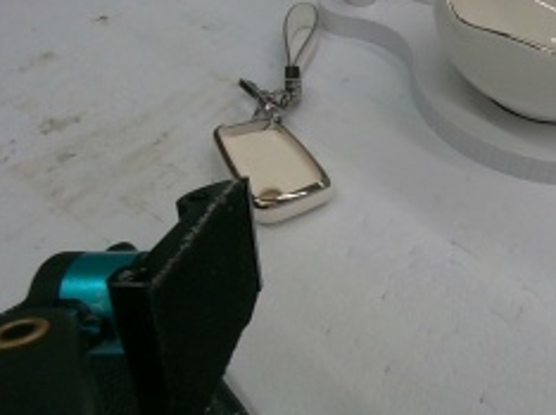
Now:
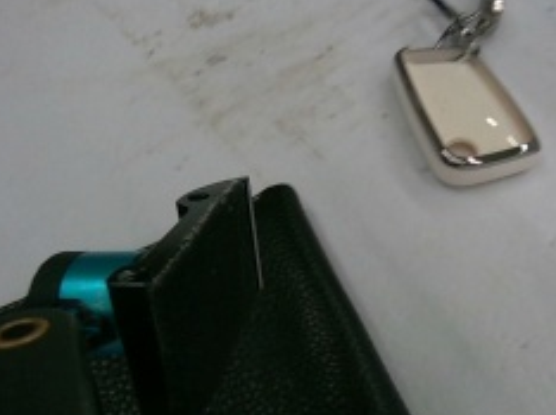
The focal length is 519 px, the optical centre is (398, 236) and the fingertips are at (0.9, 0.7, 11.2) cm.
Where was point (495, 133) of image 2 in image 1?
[297, 180]
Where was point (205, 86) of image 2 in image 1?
[57, 179]
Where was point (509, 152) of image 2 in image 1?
[307, 191]
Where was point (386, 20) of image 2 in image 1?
[211, 105]
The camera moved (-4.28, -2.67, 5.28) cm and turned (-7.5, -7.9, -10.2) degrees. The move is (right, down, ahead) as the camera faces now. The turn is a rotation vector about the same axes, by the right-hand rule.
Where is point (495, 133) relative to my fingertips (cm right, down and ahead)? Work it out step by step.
In image 1: (297, 180)
Lens distortion: small
Without the rotation = (297, 180) rotated by (7.5, 7.9, 10.2) degrees = (386, 101)
Shift in x = 386 - 495 = -109 px
Pixels from centre = 386 - 398 = -12 px
Depth = (focal length · move right - pixels from centre · move ahead) / shift = (519 · (-4.28) - (-12) · 5.28) / (-109) = (-2221.32 - (-63.36)) / (-109) = -2157.96 / (-109) = 19.8 cm
Right of the camera = (x - centre x) · depth / focal length = (495 - 398) · 19.8 / 519 = 3.7 cm
Down from the camera = (y - centre y) · depth / focal length = (133 - 236) · 19.8 / 519 = -3.9 cm
From the fingertips = (right, down, depth) - fingertips = (3.7, -3.9, 19.8) - (0.9, 0.7, 11.2) = (2.8, -4.6, 8.6) cm
Would the fingertips close on that exact spot? no
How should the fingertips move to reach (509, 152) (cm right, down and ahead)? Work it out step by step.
In image 1: (307, 191)
Lens distortion: small
Without the rotation = (307, 191) rotated by (7.5, 7.9, 10.2) degrees = (394, 113)
Shift in x = 394 - 509 = -115 px
Pixels from centre = 394 - 398 = -4 px
Depth = (focal length · move right - pixels from centre · move ahead) / shift = (519 · (-4.28) - (-4) · 5.28) / (-115) = (-2221.32 - (-21.12)) / (-115) = -2200.2 / (-115) = 19.1 cm
Right of the camera = (x - centre x) · depth / focal length = (509 - 398) · 19.1 / 519 = 4.1 cm
Down from the camera = (y - centre y) · depth / focal length = (152 - 236) · 19.1 / 519 = -3.1 cm
From the fingertips = (right, down, depth) - fingertips = (4.1, -3.1, 19.1) - (0.9, 0.7, 11.2) = (3.2, -3.8, 7.9) cm
Would the fingertips close on that exact spot? no
